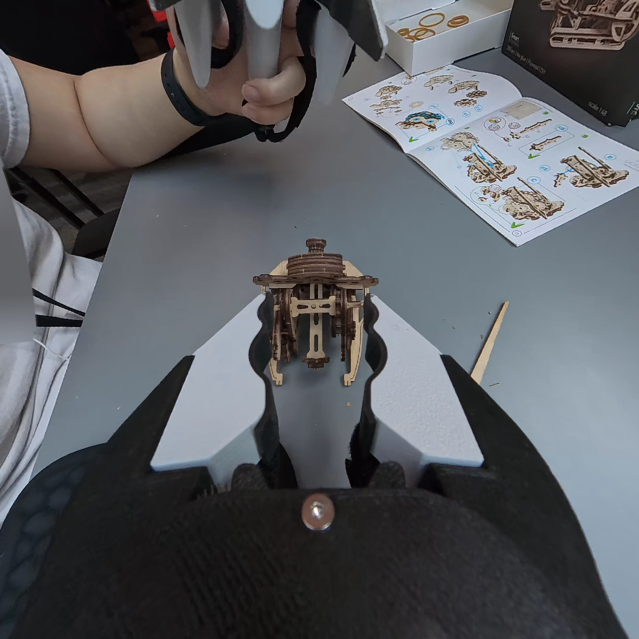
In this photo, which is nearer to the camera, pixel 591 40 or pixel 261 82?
pixel 261 82

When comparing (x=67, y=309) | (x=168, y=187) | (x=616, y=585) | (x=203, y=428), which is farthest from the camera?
(x=168, y=187)

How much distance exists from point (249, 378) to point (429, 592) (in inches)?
2.41

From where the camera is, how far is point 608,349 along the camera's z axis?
0.164 meters

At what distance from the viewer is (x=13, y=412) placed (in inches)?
8.89

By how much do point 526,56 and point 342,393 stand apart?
1.399 feet

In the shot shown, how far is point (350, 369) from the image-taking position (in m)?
0.180

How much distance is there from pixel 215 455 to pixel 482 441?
0.063 m

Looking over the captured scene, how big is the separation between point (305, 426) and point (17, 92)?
16.55 inches

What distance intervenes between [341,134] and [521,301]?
271 mm

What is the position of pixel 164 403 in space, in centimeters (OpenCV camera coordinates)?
(-4.2, 2.3, 7.6)

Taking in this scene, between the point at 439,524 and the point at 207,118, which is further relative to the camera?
the point at 207,118

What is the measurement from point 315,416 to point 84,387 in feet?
0.633

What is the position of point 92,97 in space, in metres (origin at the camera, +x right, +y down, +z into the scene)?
(-0.246, -0.240, 0.303)

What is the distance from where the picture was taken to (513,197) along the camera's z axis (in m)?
0.232

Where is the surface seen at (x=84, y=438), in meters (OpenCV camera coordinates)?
(-0.172, 0.087, 0.205)

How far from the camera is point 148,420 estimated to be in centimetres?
7.2

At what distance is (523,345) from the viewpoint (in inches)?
6.89

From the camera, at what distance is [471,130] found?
277 millimetres

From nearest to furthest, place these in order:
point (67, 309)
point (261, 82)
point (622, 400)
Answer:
1. point (622, 400)
2. point (261, 82)
3. point (67, 309)

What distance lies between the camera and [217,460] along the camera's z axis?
0.207 feet

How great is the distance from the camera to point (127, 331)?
0.247m

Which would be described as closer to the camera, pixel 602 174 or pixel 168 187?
pixel 602 174
